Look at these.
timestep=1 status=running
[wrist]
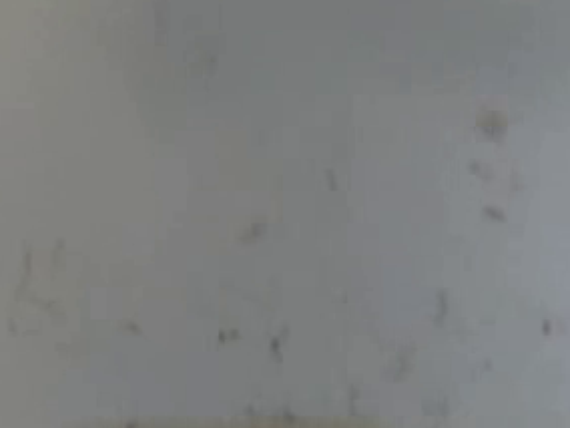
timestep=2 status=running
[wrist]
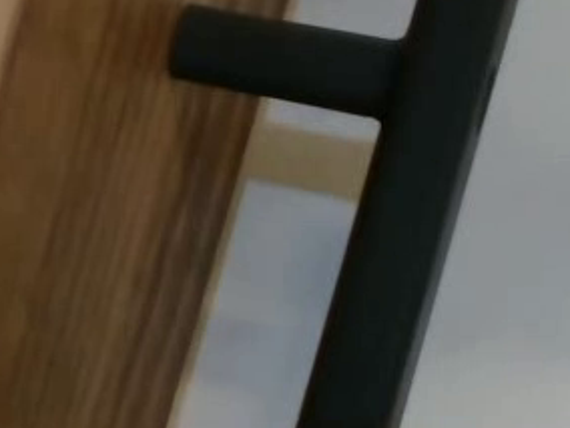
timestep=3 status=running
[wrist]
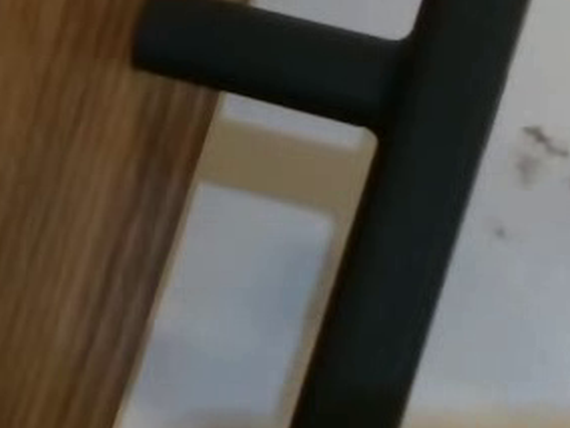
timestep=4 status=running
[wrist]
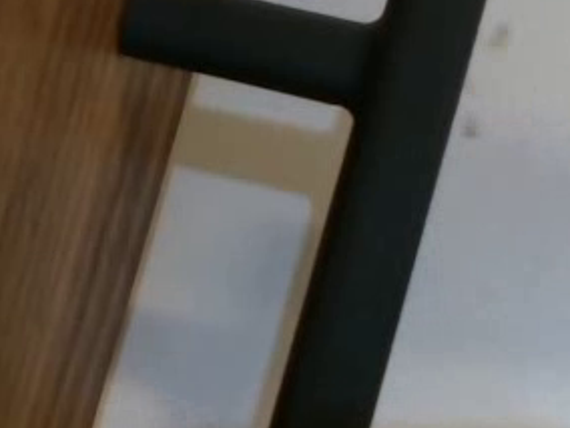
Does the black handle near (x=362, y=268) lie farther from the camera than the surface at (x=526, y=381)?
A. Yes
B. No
B. No
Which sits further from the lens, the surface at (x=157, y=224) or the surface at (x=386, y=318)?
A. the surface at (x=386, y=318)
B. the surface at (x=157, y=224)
B. the surface at (x=157, y=224)
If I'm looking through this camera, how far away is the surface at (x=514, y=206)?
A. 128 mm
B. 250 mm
B. 250 mm
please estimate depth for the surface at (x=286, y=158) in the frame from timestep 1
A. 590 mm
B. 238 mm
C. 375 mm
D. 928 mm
C. 375 mm
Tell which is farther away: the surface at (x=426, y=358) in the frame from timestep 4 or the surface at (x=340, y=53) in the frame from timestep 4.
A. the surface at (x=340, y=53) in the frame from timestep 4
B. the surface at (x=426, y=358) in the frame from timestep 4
B. the surface at (x=426, y=358) in the frame from timestep 4
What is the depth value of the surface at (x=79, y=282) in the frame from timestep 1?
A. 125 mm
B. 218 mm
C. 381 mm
C. 381 mm
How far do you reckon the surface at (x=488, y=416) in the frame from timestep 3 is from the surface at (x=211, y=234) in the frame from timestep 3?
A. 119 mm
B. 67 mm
B. 67 mm
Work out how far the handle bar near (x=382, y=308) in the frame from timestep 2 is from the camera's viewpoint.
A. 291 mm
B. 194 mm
B. 194 mm
